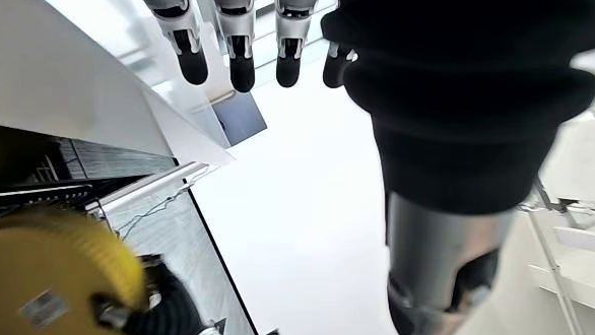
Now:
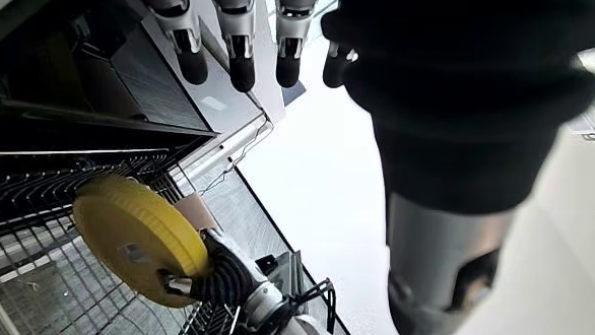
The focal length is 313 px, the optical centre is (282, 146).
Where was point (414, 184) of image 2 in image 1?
on the gripper
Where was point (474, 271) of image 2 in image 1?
on the gripper
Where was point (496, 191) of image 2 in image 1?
on the gripper
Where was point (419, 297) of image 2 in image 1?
on the gripper
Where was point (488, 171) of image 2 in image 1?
on the gripper
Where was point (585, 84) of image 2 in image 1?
on the gripper
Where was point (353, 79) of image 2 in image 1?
on the gripper
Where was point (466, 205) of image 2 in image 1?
on the gripper
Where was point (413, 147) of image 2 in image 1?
on the gripper
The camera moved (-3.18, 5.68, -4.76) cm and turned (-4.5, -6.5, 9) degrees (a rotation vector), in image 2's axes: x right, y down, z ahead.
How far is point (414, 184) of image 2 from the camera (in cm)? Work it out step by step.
Match in image 1: it moves with the camera, so can't triangulate
Depth by eye ≈ 8.4 cm
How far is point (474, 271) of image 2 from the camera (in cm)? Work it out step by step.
Match in image 1: it moves with the camera, so can't triangulate
Depth by eye ≈ 10.4 cm
